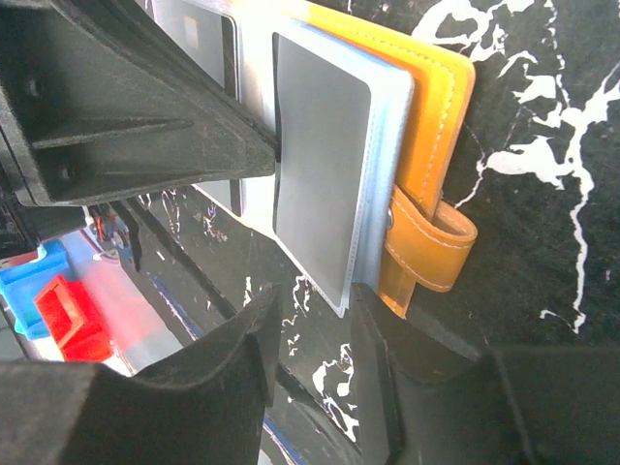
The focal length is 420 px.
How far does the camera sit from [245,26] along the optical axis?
140 millimetres

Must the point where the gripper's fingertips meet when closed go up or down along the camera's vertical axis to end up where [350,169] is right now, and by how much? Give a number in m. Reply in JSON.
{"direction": "up", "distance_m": 0.039}

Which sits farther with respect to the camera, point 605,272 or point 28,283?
point 28,283

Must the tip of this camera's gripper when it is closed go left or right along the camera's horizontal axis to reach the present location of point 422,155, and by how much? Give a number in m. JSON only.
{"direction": "right", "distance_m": 0.028}

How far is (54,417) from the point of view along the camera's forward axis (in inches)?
1.25

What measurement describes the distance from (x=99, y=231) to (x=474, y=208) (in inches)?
16.92

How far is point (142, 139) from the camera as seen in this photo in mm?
146

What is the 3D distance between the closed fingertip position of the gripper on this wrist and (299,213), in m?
0.030

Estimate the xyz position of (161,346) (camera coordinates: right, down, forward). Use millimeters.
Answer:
(-176, 135, 500)

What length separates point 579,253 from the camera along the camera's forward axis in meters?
0.100

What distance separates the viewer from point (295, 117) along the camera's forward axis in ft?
0.460

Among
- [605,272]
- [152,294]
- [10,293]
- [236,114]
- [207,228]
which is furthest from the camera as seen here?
[10,293]

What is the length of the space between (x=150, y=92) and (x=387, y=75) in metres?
0.077

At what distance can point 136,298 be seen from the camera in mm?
491

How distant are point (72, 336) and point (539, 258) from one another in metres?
0.811

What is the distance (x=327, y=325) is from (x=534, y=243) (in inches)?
4.45

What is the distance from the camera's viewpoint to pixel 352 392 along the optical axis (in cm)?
21.0

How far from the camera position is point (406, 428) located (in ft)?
0.202

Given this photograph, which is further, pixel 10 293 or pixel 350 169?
pixel 10 293

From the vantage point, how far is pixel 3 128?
12.5 cm

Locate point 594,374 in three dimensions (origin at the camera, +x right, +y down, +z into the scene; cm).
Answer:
(2.2, 1.1, 3.2)

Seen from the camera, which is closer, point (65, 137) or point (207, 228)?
point (65, 137)

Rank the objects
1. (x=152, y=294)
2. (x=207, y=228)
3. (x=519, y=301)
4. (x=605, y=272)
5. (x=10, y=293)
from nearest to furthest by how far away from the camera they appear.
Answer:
(x=605, y=272) < (x=519, y=301) < (x=207, y=228) < (x=152, y=294) < (x=10, y=293)

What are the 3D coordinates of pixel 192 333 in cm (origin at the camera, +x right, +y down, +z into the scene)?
(-10.5, 9.1, 37.7)

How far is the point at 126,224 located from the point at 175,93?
0.278 meters

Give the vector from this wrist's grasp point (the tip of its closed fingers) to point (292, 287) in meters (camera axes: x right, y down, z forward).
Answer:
(-0.011, 0.007, 0.062)

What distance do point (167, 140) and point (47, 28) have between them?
0.147 ft
